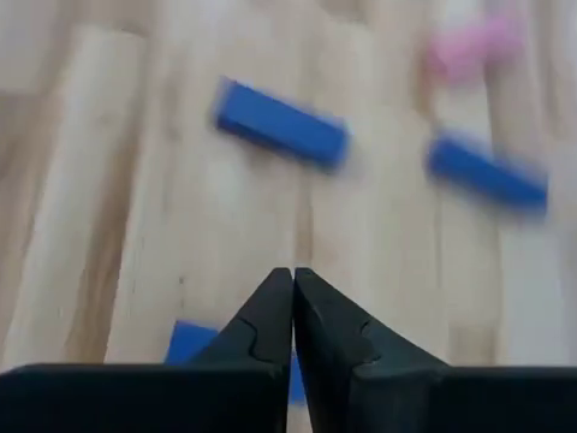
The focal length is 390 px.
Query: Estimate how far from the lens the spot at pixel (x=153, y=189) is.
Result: Estimated at 19.8 cm.
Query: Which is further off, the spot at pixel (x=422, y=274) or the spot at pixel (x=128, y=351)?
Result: The spot at pixel (x=422, y=274), it's more distant.
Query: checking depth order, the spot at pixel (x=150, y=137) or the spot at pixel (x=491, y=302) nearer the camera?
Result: Looks like the spot at pixel (x=150, y=137).
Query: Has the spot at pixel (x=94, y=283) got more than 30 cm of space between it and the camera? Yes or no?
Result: No
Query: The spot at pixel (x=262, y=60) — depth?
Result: It's roughly 23.4 cm from the lens.
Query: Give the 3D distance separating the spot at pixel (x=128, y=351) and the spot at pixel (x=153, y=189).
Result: Approximately 8.1 cm.
